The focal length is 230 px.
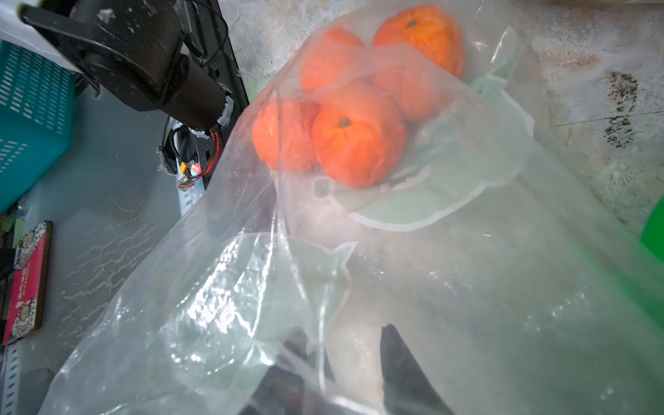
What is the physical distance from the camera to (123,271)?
11.84 inches

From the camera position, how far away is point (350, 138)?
0.579 feet

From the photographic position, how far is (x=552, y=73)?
0.186m

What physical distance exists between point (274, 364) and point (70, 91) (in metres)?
0.638

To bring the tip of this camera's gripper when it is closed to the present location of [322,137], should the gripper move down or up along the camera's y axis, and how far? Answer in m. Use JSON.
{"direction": "up", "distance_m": 0.102}

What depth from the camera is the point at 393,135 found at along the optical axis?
7.13 inches

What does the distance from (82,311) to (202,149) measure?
261 mm

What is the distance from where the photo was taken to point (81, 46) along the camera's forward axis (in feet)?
0.555

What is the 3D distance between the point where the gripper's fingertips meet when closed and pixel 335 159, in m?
0.122

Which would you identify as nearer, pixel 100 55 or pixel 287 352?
pixel 287 352

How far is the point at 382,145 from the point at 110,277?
381mm

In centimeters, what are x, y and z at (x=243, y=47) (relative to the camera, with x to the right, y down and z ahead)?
(-13.6, -21.1, 33.4)

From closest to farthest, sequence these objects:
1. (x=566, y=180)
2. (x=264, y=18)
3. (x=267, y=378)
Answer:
(x=267, y=378) < (x=566, y=180) < (x=264, y=18)

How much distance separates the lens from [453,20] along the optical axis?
0.605 ft

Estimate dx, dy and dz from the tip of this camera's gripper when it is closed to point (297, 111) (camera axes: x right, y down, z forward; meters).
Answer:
(-0.036, -0.127, 0.107)

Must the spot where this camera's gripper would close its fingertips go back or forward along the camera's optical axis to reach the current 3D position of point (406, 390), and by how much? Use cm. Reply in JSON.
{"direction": "back", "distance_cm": 3.2}

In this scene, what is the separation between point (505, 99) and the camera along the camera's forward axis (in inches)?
7.46

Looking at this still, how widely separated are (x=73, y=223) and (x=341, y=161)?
467 mm

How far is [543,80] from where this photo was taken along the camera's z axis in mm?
187

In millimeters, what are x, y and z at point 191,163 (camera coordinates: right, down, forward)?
(-188, -51, 298)

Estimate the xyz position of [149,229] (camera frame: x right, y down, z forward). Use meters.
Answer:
(-0.248, 0.029, 0.305)

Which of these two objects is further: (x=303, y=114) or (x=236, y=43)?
(x=236, y=43)

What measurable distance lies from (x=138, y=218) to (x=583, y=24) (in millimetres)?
510

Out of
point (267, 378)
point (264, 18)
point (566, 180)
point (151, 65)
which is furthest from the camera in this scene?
point (264, 18)

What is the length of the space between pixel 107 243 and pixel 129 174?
0.314 ft

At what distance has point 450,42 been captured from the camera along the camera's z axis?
0.182 metres
